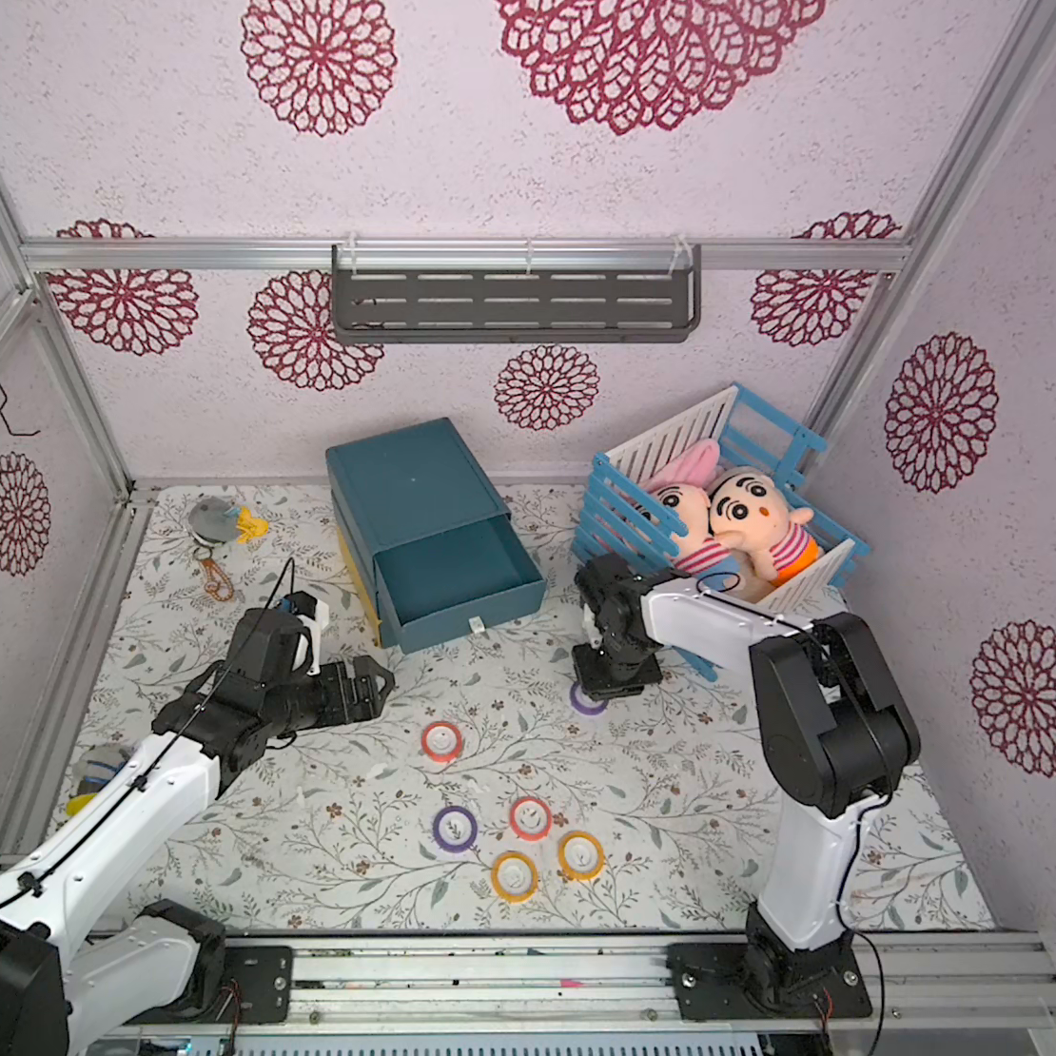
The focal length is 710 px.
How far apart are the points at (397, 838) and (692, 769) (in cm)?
38.8
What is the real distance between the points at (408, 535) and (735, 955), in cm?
59.4
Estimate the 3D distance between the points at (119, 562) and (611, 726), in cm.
81.0
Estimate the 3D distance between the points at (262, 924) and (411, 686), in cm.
34.3
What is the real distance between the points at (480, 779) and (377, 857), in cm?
16.1
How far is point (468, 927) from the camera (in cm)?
79.7
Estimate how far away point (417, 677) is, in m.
0.998
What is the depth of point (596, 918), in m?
0.802
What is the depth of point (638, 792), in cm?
89.7
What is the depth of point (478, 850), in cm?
85.0
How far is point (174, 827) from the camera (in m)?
0.543
